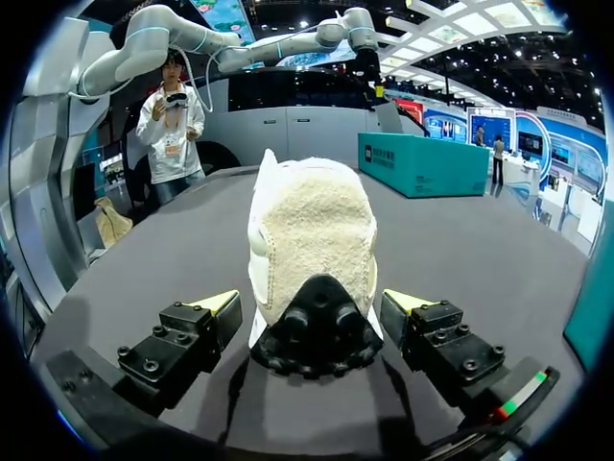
Q1. Of the spot at pixel (x=385, y=181) and the spot at pixel (x=354, y=132), which is a longer way from the camera?
A1. The spot at pixel (x=354, y=132)

Q2. What's the depth to the spot at pixel (x=231, y=232)?
A2. 0.30 m

Q3. If you measured from the camera, would the spot at pixel (x=282, y=237) or the spot at pixel (x=247, y=76) be closer?
A3. The spot at pixel (x=282, y=237)

Q4. What distance is the spot at pixel (x=349, y=101) from the camera at?
A4. 2.39 m

